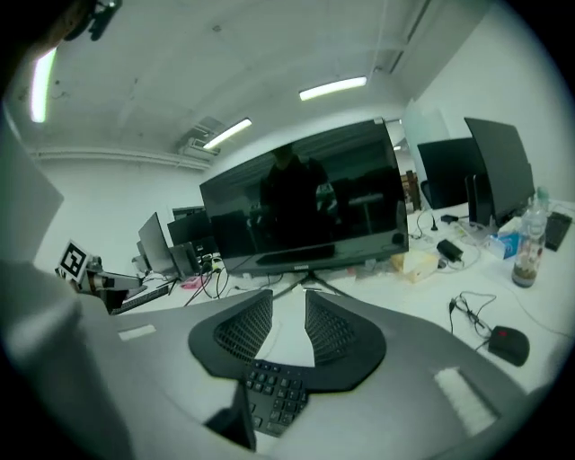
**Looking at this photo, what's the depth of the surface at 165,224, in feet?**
7.6

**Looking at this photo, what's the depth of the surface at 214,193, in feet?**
1.4

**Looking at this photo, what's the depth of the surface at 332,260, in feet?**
1.2

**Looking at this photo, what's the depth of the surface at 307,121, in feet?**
8.0

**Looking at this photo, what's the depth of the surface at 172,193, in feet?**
8.5

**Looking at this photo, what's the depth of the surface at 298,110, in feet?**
7.9

